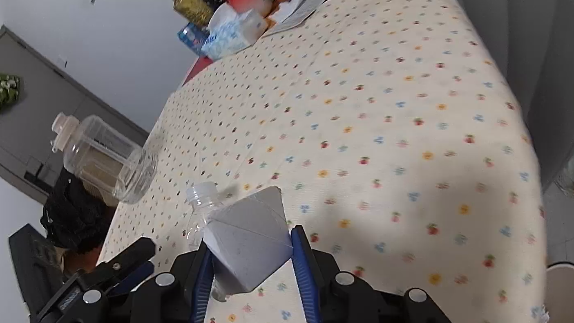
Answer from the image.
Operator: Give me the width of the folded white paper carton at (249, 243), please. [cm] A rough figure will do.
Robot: 4 cm
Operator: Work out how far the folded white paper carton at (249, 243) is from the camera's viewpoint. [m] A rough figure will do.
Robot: 0.10 m
